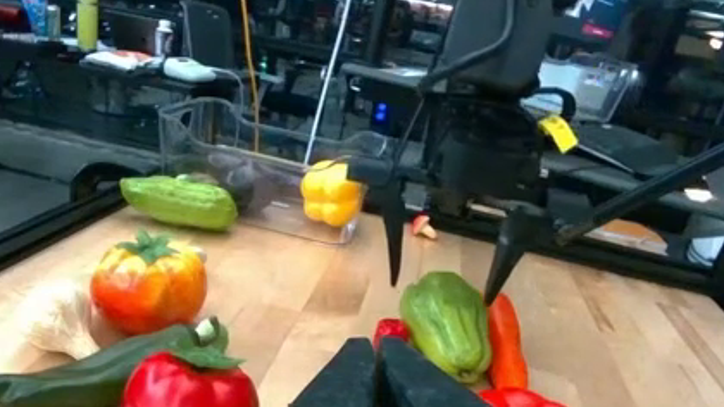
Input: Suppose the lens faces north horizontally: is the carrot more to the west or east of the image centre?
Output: east
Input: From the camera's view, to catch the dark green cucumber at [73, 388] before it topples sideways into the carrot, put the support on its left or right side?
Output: right
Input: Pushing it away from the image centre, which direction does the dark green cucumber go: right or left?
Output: left
